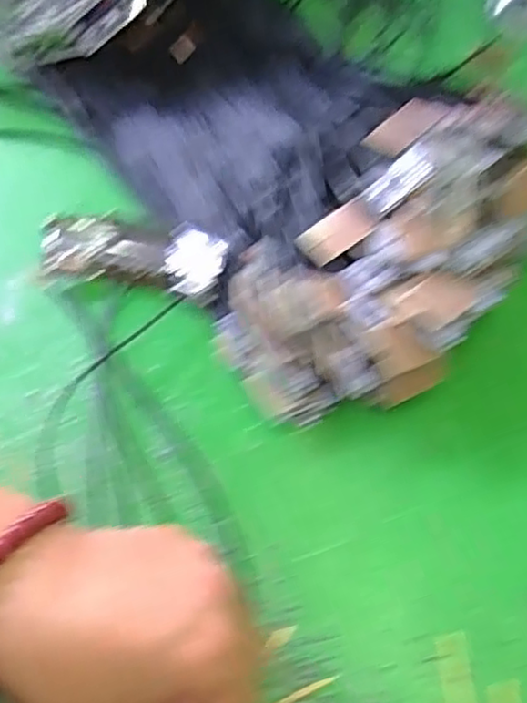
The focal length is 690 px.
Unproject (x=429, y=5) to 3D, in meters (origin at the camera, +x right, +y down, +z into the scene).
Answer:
(0.126, -0.262, 0.535)

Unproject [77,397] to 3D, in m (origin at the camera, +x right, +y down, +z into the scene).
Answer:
(-0.096, 0.024, 0.352)

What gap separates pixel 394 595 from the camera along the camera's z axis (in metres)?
0.31

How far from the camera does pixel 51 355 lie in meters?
0.37

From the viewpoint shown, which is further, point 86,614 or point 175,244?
point 175,244

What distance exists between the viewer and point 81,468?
0.34 meters

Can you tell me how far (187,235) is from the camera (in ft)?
1.27

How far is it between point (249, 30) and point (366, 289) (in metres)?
0.27

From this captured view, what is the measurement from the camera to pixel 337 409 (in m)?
0.35

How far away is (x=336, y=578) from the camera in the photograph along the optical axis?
309 mm

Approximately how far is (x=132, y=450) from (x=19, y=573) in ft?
0.40

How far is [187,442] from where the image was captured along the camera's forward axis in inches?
13.48

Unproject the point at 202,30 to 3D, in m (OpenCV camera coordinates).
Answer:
(-0.042, -0.222, 0.485)

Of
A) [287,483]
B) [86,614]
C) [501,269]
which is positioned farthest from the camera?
[501,269]

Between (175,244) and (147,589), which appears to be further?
(175,244)

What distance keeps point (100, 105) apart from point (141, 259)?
139 millimetres

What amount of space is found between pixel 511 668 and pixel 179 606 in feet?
0.51

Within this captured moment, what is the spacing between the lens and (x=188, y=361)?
366 millimetres

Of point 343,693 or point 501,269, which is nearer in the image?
point 343,693

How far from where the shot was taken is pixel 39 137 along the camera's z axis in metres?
0.45

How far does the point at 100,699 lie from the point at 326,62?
1.319 feet

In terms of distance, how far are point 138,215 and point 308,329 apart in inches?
4.92

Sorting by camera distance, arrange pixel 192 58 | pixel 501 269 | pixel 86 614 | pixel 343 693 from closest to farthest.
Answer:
pixel 86 614
pixel 343 693
pixel 501 269
pixel 192 58
